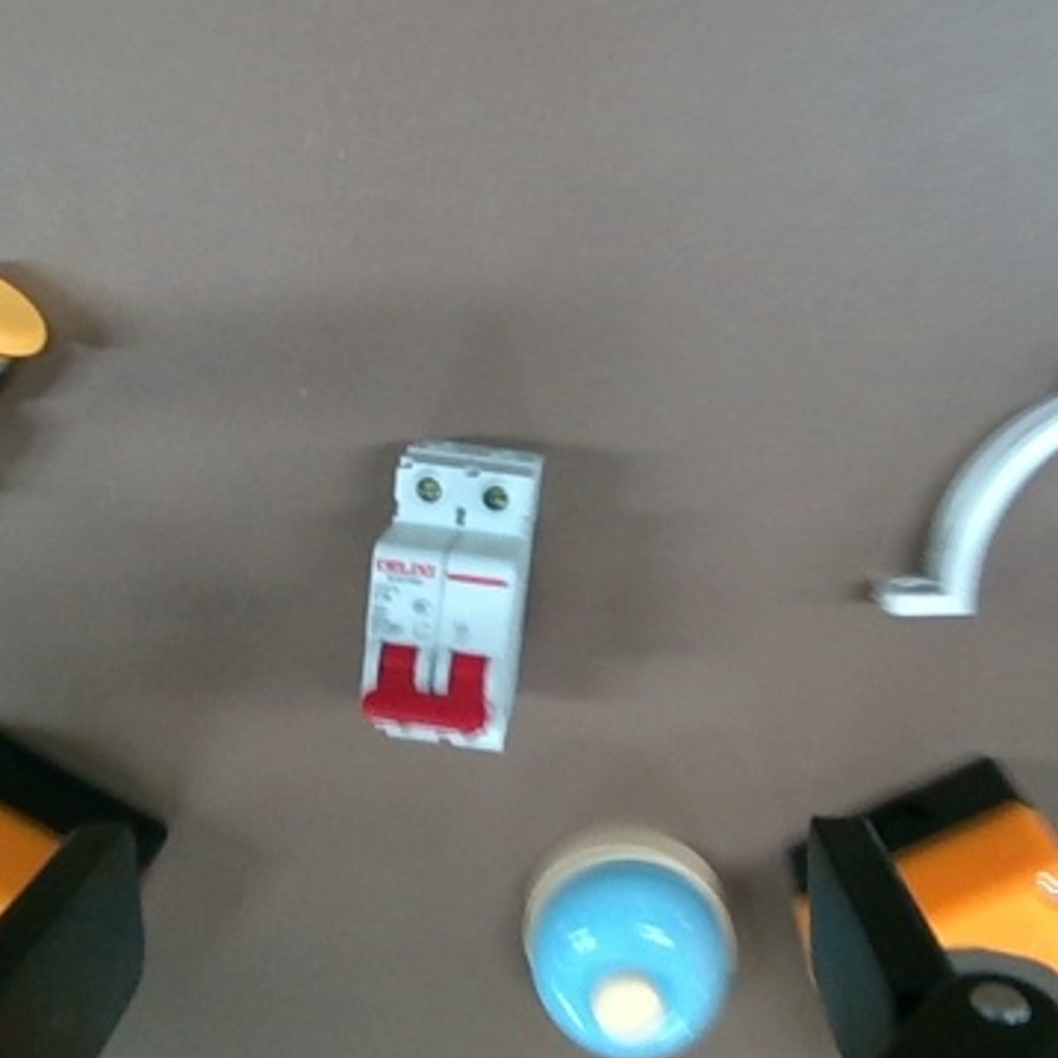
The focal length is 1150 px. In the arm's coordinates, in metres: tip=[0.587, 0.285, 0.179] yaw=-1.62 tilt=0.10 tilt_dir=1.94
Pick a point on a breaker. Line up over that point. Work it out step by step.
Breaker: pixel (458, 590)
Spot straight below the gripper: (564, 528)
Error right in the image: about -0.022 m
Error up in the image: about 0.001 m
Image right, in the arm's axes = (cos(yaw), sin(yaw)) = (cos(-1.62), sin(-1.62)) = (-0.049, -0.999)
Image up, in the arm's axes = (-sin(yaw), cos(yaw)) = (0.999, -0.049)
Move = error right * image right + error up * image up = -0.022 * (-0.049, -0.999) + 0.001 * (0.999, -0.049) = (0.002, 0.022) m
Goal = tip + move = (0.587, 0.285) + (0.002, 0.022) = (0.589, 0.307) m
Distance to move = sqrt(0.002^2 + 0.022^2) = 0.022 m
Lined up already (within 0.02 m)? 0.022 >= 0.02, so no
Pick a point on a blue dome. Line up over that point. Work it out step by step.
Blue dome: pixel (632, 938)
Spot straight below the gripper: (564, 528)
Error right in the image: about 0.020 m
Error up in the image: about -0.111 m
Image right, in the arm's axes = (cos(yaw), sin(yaw)) = (cos(-1.62), sin(-1.62)) = (-0.049, -0.999)
Image up, in the arm's axes = (-sin(yaw), cos(yaw)) = (0.999, -0.049)
Move = error right * image right + error up * image up = 0.020 * (-0.049, -0.999) + (-0.111) * (0.999, -0.049) = (-0.112, -0.015) m
Goal = tip + move = (0.587, 0.285) + (-0.112, -0.015) = (0.475, 0.270) m
Distance to move = sqrt((-0.112)^2 + (-0.015)^2) = 0.113 m
Lined up already (within 0.02 m)? 0.113 >= 0.02, so no
